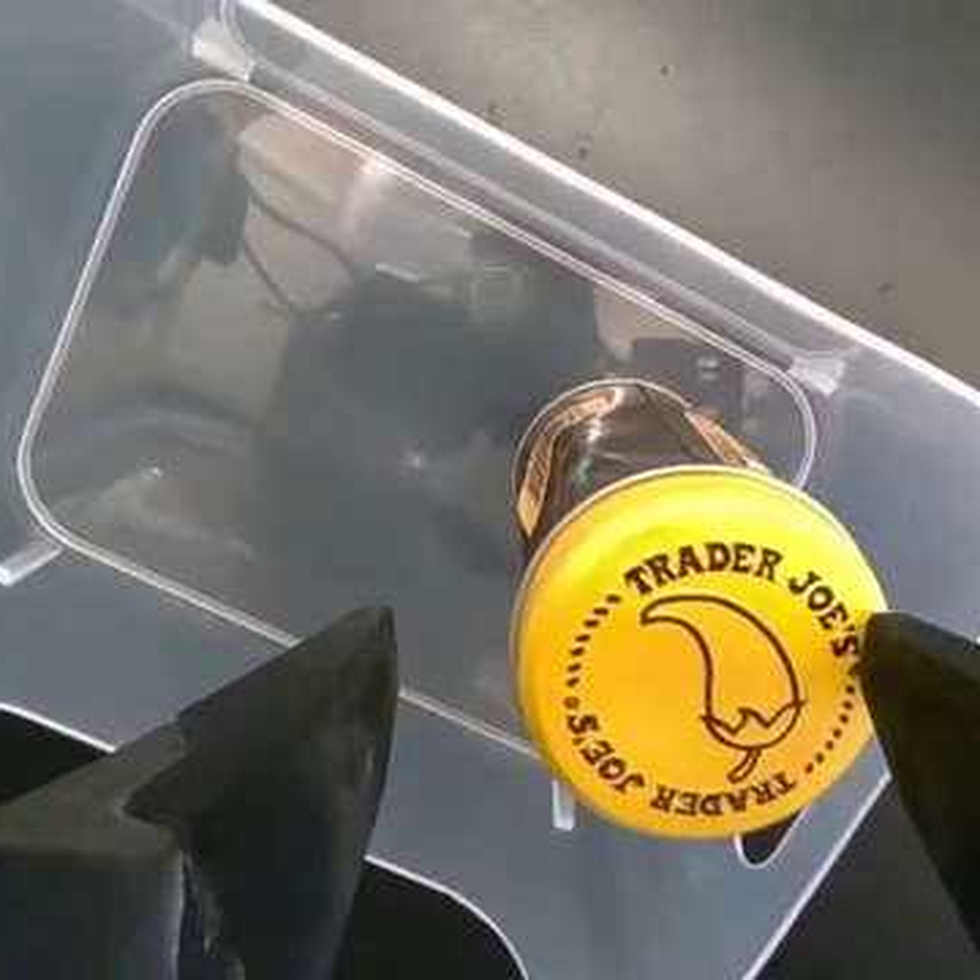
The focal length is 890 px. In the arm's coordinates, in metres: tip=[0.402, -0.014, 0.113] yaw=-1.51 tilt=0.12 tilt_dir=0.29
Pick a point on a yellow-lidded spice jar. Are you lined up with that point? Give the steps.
Yellow-lidded spice jar: pixel (700, 679)
Spot straight below the gripper: (646, 645)
Gap right in the image ≈ 0.007 m
Gap up in the image ≈ -0.004 m
Image right, in the arm's axes = (cos(yaw), sin(yaw)) = (cos(-1.51), sin(-1.51)) = (0.061, -0.998)
Image up, in the arm's axes = (-sin(yaw), cos(yaw)) = (0.998, 0.061)
Move = gap right × image right + gap up × image up = 0.007 × (0.061, -0.998) + (-0.004) × (0.998, 0.061) = (-0.004, -0.007) m
New position = tip + move = (0.402, -0.014) + (-0.004, -0.007) = (0.398, -0.021) m
Distance to move = √((-0.004)² + (-0.007)²) = 0.008 m
Lined up (within 0.02 m)? 0.008 < 0.02, so yes
